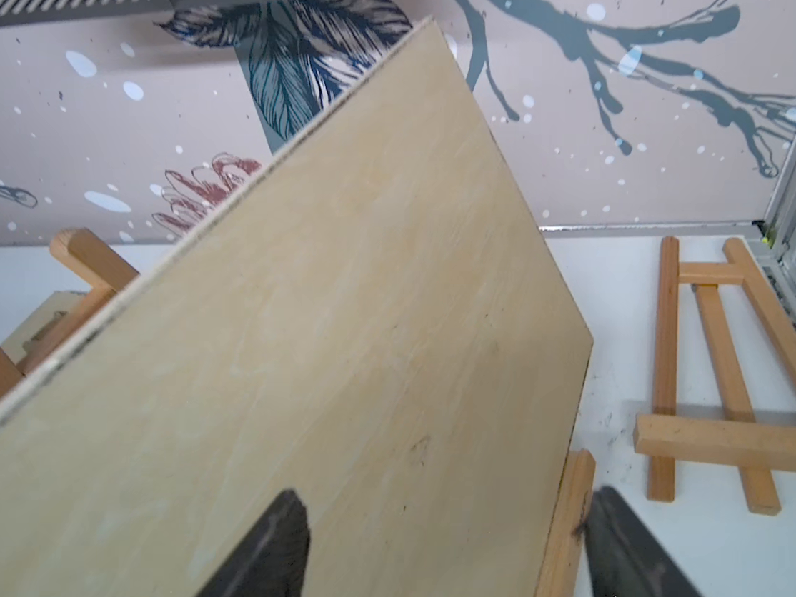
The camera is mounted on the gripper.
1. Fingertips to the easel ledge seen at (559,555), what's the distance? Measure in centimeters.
~28.3 cm
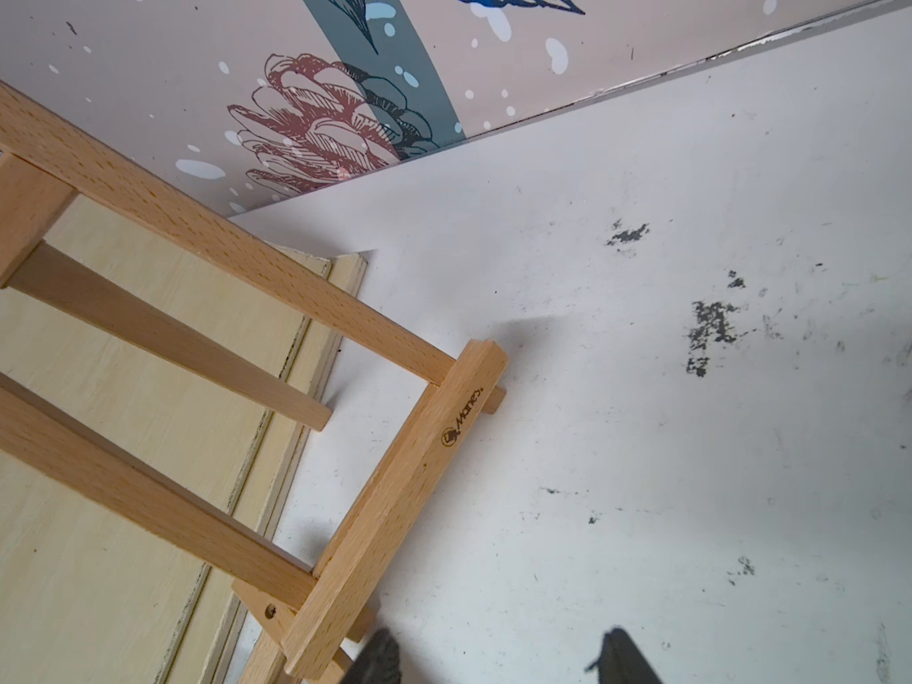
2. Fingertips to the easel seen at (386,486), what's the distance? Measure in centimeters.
~16.6 cm
